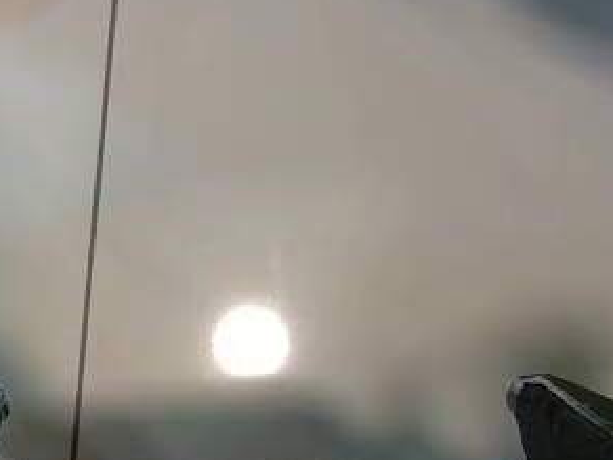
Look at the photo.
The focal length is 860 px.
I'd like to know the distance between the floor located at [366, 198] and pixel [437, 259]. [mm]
58 mm

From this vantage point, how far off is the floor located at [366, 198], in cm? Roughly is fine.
55 cm

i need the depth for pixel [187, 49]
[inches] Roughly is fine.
23 in

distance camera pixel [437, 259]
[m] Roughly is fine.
0.54 m

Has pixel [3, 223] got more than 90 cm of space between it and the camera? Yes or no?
no

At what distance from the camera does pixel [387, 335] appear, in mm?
531 mm

